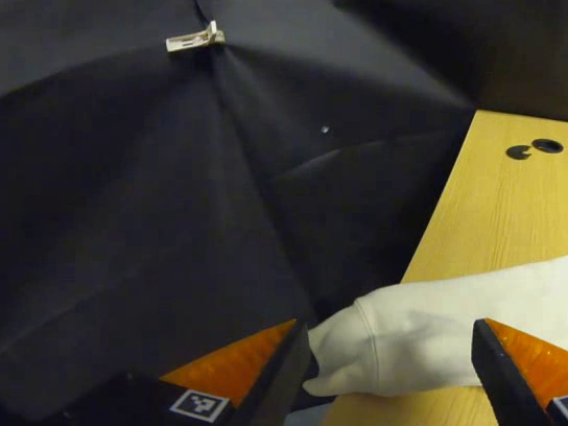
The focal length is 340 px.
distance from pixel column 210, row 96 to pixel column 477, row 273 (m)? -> 0.438 metres
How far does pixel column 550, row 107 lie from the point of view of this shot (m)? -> 0.443 metres
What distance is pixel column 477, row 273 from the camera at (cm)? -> 26.4 centimetres
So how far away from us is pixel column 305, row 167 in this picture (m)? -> 0.576 metres
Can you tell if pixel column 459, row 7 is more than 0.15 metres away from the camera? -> yes
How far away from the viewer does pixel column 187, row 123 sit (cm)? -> 46.0 centimetres
